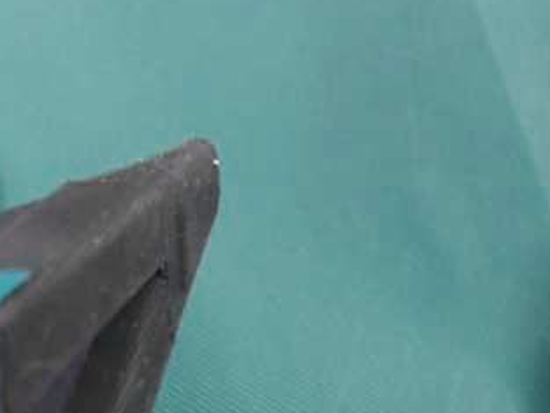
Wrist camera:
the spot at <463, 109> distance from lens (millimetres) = 293
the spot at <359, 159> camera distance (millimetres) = 296
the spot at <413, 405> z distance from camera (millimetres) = 277
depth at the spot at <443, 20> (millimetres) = 300
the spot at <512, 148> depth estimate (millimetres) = 288
